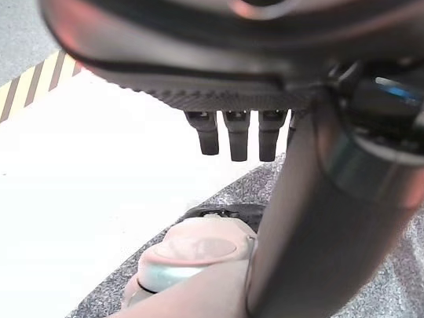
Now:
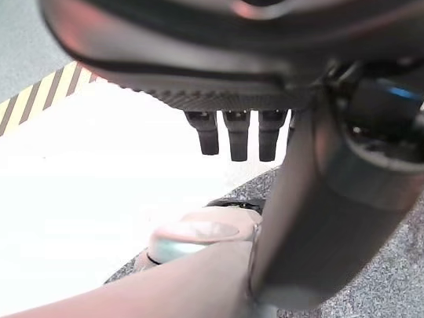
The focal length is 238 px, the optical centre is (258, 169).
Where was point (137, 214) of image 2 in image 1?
[110, 229]
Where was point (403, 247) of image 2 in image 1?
hidden
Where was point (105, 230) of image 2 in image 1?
[76, 248]
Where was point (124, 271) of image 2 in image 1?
[99, 290]
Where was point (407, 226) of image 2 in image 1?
hidden
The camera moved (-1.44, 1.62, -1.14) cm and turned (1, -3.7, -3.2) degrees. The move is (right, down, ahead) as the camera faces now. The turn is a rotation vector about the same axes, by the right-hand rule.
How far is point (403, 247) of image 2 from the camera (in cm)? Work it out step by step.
In image 1: hidden, so can't triangulate
Depth by eye ≈ 51.0 cm
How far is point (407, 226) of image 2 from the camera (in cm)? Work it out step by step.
In image 1: hidden, so can't triangulate
Depth by eye ≈ 52.1 cm
